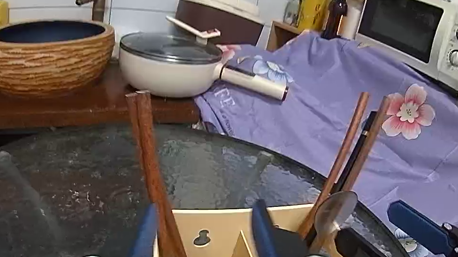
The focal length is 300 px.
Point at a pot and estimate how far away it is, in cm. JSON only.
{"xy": [175, 66], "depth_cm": 68.9}
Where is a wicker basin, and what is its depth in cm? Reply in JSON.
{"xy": [38, 58], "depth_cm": 56.3}
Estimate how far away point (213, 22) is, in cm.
87.9
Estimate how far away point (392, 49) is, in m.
0.81
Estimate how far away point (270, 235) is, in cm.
9.2
